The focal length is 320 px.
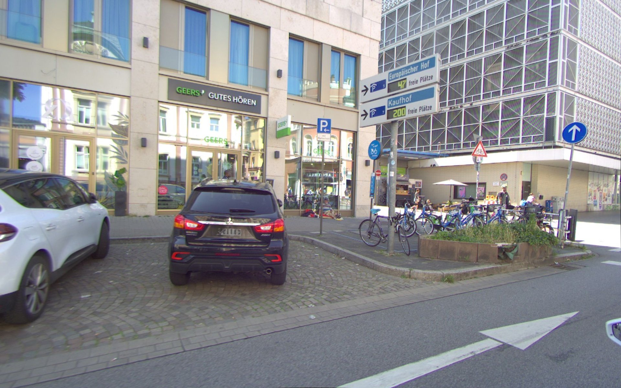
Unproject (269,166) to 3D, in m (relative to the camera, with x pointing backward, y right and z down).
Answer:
(-13.47, -1.85, -1.22)

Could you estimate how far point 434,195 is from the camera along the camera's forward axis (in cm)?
3072

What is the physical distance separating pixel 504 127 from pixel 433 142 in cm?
667

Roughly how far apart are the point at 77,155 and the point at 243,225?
108 feet

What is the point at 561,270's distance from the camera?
22.1 ft

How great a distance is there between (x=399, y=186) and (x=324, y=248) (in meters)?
24.0

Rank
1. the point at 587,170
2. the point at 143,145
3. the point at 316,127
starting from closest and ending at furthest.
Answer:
the point at 316,127
the point at 143,145
the point at 587,170

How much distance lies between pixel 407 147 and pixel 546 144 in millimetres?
12921

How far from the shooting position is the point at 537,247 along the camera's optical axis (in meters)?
7.60

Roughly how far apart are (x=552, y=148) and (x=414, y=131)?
555 inches

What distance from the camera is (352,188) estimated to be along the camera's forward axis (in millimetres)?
16013

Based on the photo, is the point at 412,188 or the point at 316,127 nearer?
the point at 316,127

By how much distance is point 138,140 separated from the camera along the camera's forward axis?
10994 mm

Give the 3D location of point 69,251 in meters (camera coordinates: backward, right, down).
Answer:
(-4.62, -3.53, 0.77)

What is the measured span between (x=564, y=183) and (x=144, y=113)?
3278cm

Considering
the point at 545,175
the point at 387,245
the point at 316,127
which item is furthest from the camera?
the point at 545,175

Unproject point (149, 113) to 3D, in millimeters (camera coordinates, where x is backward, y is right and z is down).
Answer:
(-11158, -5719, -2788)

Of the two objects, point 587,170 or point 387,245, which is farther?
point 587,170

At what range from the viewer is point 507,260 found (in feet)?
23.0

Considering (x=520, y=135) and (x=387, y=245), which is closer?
(x=387, y=245)

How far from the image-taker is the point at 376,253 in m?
7.01

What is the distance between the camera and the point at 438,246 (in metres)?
7.09

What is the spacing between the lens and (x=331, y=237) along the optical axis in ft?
28.6
